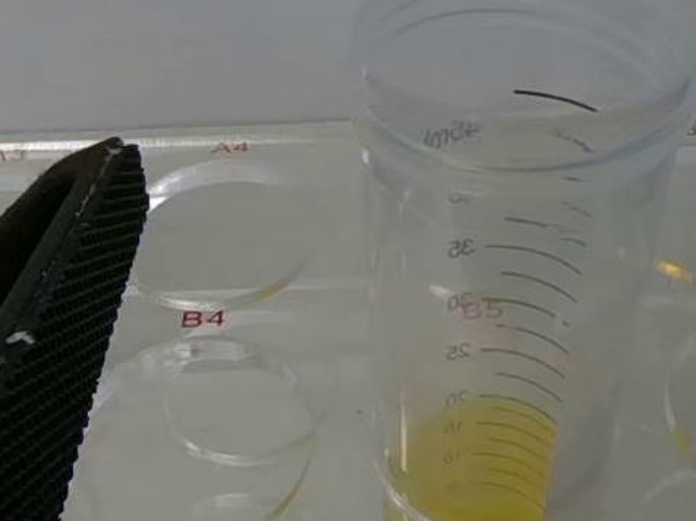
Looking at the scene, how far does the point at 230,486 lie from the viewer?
0.596 feet

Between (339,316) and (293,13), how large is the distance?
8.7 cm

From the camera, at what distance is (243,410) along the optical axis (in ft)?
0.64

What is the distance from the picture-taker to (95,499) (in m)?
0.18

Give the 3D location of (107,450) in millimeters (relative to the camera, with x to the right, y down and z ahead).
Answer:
(-46, 36, 192)

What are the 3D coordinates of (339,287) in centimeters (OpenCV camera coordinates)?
(-0.2, 0.6, 22.3)

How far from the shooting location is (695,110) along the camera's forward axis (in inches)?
10.62

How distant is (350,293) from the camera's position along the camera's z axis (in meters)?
0.22

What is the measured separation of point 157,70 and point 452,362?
147mm

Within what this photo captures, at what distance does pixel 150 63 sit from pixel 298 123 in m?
0.04

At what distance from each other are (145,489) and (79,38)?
131mm

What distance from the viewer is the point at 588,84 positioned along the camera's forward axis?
26.4 cm

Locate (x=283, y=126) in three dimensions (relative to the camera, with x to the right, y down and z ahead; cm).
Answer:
(-1.8, -3.9, 27.5)

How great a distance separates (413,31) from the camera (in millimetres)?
254

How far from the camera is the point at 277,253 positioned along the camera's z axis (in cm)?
23.2

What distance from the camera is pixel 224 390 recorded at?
0.652ft

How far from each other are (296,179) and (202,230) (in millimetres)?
31
